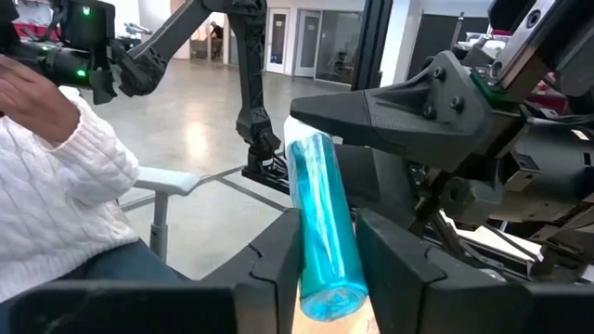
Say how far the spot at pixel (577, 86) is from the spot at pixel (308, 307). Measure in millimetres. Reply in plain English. It's about 130 mm.
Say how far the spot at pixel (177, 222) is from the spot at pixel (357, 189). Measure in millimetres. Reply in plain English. It's about 1963 mm.
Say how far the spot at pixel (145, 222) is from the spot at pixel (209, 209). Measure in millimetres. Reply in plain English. It's about 410 mm.
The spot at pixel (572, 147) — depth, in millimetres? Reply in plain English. About 142 mm.
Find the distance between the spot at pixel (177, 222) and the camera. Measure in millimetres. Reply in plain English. Estimated at 1914 mm.
